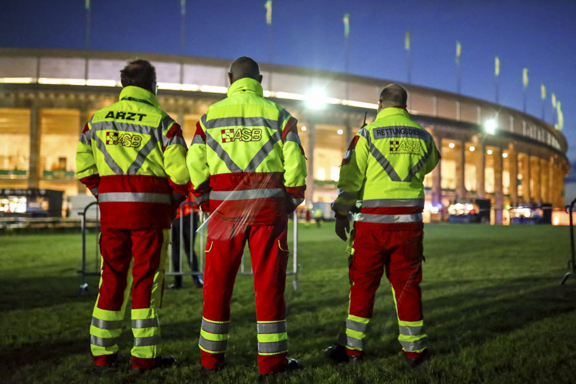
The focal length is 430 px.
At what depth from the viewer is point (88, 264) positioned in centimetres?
937

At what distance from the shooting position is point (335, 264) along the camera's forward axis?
31.3 ft

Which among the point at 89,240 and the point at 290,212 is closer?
the point at 290,212

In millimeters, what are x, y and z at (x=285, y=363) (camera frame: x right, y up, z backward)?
(-20, -1222, -3075)

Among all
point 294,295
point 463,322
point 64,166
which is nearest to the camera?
point 463,322

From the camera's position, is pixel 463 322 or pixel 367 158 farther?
pixel 463 322

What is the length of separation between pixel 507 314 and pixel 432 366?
2.31m

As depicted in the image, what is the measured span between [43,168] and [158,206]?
45320 millimetres

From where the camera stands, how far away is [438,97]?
55.1 meters

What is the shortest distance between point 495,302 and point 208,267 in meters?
4.35

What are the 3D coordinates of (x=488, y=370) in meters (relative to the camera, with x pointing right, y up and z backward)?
(1.50, -1.33, -3.24)

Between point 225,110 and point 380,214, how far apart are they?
1.41 meters

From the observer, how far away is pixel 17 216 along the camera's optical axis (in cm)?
2352

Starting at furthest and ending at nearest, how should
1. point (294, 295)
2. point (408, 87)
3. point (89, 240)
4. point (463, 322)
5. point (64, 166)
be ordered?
point (408, 87) → point (64, 166) → point (89, 240) → point (294, 295) → point (463, 322)

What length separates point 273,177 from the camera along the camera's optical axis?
305 cm

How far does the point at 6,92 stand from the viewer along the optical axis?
39.9m

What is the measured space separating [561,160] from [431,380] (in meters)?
86.7

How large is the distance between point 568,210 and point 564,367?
17.7 feet

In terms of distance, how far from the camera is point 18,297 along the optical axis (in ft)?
19.7

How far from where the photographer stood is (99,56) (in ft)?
145

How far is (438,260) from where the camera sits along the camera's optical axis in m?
10.2

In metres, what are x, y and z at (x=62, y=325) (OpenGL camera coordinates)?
(-2.42, -1.43, -4.62)

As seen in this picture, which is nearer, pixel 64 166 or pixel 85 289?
pixel 85 289
